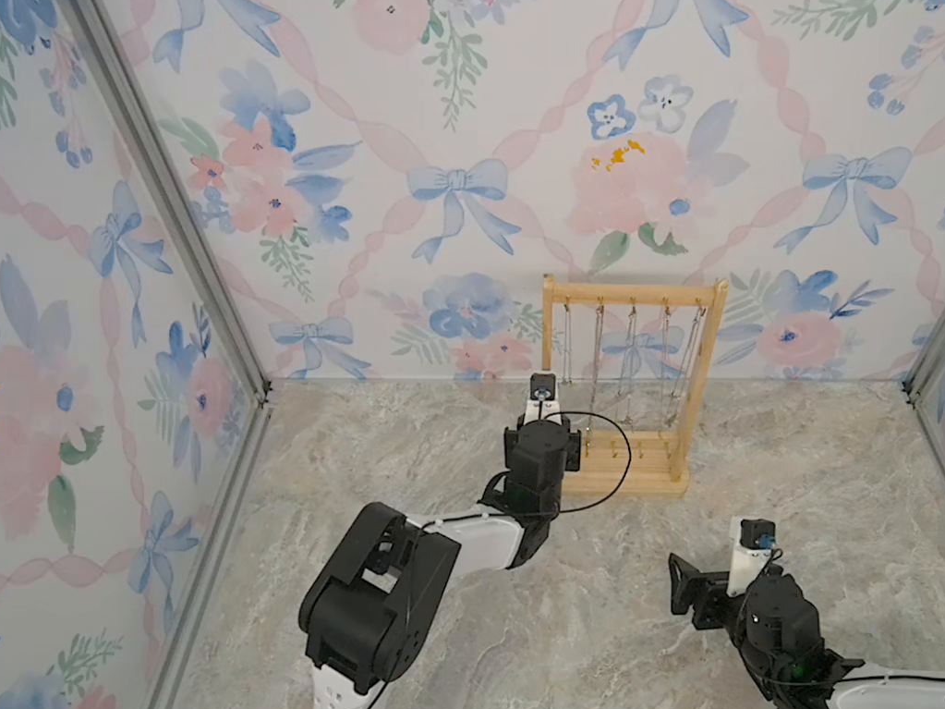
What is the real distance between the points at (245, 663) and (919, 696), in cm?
79.0
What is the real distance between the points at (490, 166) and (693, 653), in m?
0.722
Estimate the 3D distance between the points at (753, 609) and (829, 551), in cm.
39.8
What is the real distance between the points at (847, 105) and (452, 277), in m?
0.604
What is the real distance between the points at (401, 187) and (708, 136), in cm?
43.0
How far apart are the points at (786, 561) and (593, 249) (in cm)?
55.2
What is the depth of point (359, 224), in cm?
102.9
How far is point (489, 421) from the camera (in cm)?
118.2
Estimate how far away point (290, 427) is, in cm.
117.9
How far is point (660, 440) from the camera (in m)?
1.042
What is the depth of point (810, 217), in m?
1.024
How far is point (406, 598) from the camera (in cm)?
55.8
